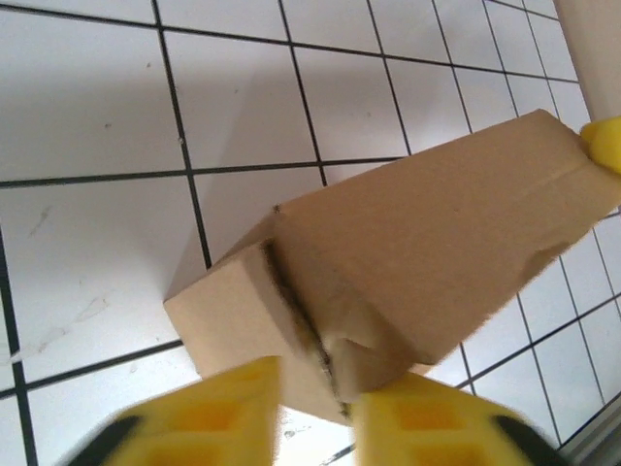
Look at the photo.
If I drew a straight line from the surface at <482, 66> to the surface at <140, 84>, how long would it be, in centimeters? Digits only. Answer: 37.8
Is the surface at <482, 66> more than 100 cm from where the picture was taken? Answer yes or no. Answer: No.
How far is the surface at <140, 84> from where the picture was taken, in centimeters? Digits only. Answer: 23.6
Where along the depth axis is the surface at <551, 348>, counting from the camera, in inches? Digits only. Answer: 15.6
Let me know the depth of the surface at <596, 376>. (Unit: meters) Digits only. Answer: 0.428
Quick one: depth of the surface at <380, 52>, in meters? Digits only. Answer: 0.354
